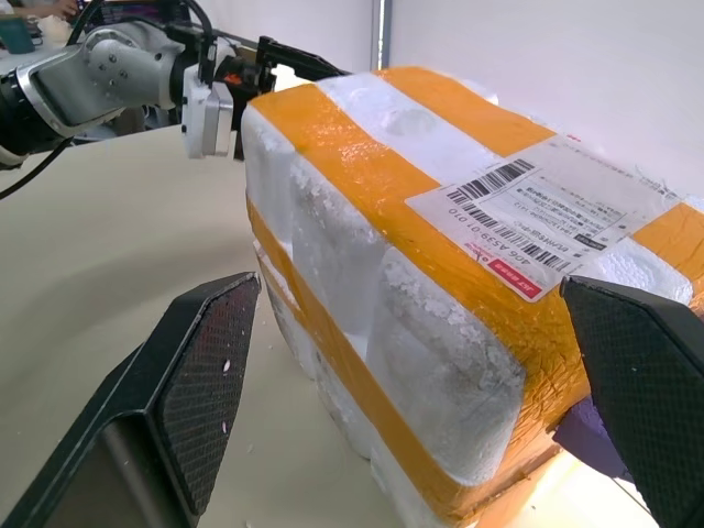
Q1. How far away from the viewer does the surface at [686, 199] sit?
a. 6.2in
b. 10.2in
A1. a. 6.2in

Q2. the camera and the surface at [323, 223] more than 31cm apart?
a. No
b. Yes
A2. a. No

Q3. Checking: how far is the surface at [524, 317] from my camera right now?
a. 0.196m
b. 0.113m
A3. b. 0.113m

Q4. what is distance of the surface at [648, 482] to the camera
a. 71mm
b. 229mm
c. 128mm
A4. a. 71mm

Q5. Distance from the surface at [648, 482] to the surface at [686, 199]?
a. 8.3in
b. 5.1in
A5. b. 5.1in

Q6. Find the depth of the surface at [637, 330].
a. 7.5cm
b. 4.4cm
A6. a. 7.5cm

